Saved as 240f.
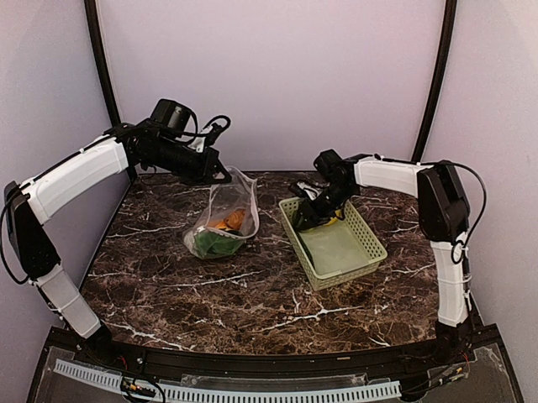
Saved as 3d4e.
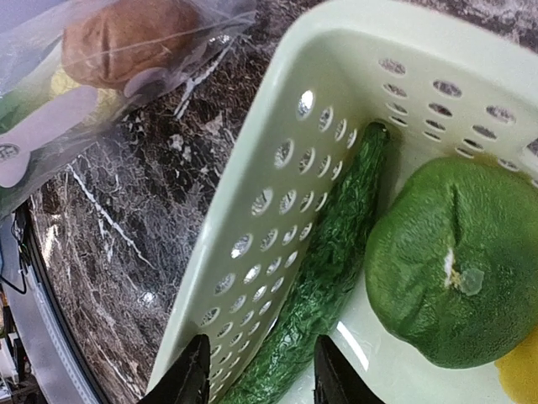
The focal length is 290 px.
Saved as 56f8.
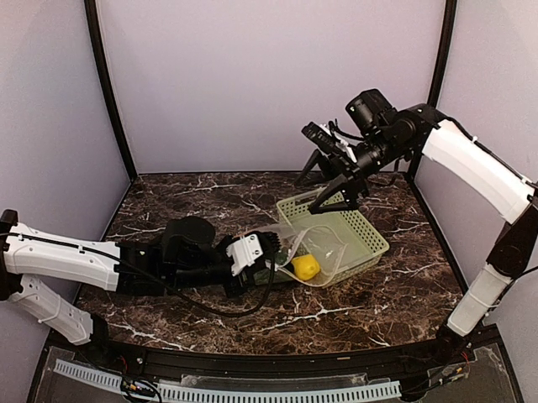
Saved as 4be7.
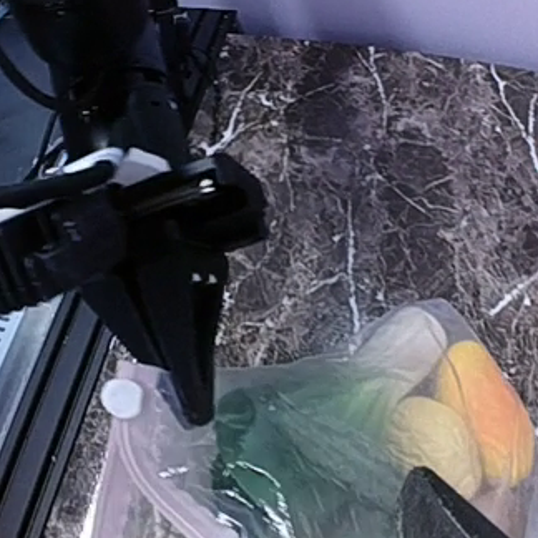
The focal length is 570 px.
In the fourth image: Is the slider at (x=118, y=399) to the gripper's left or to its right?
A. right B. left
B. left
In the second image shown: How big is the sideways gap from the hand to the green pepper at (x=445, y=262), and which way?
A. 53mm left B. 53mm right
B. 53mm right
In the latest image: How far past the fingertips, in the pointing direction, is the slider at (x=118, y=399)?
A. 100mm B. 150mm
A. 100mm
